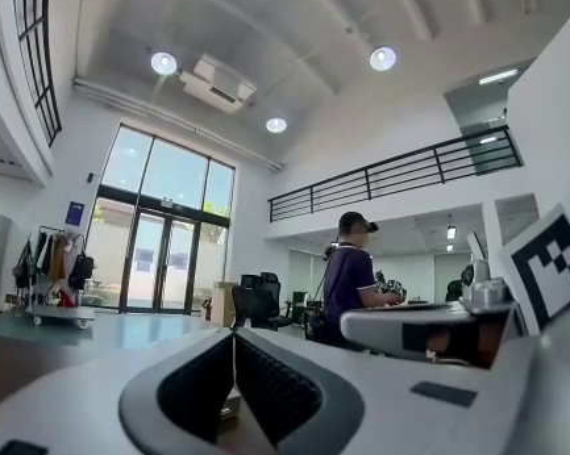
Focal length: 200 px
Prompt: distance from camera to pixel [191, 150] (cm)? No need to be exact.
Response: 506 centimeters.

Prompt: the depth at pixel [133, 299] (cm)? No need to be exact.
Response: 341 centimeters.

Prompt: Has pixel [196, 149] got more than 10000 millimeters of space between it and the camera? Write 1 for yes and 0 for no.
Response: 0

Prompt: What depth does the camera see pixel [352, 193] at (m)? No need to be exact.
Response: 4.84 meters.

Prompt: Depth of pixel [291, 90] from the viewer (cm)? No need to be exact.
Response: 511 centimeters.

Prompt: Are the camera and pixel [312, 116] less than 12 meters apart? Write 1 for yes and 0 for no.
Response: 1

